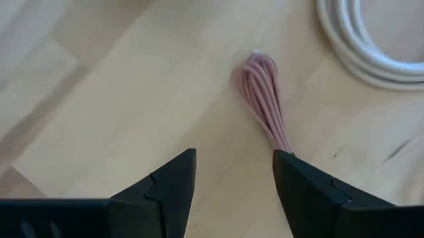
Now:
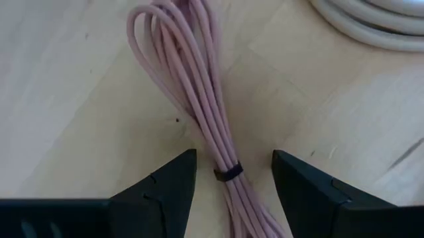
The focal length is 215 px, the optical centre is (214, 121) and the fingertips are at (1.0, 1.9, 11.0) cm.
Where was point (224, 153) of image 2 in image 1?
[284, 143]
